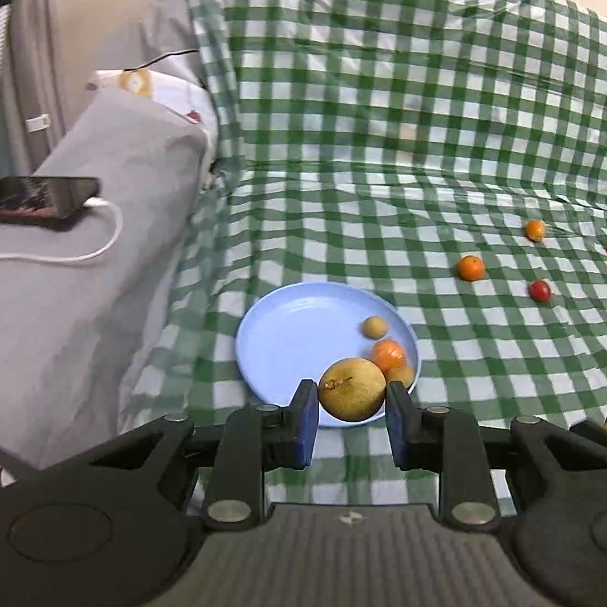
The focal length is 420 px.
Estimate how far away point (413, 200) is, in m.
0.721
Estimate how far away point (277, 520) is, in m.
0.058
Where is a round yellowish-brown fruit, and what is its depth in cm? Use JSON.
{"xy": [351, 386], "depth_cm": 13.8}
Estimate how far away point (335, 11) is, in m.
0.623
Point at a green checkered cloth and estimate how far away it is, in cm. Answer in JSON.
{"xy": [404, 110], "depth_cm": 73.0}
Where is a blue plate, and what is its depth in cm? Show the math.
Position in the image: (298, 329)
Endpoints: (236, 351), (412, 329)
Span in the image = √((412 − 236)² + (351 − 329)²) = 177 px
True span ≈ 20.1 cm
Distance from the camera = focal length × true span / span in the image = 420 × 20.1 / 177 = 47.7 cm
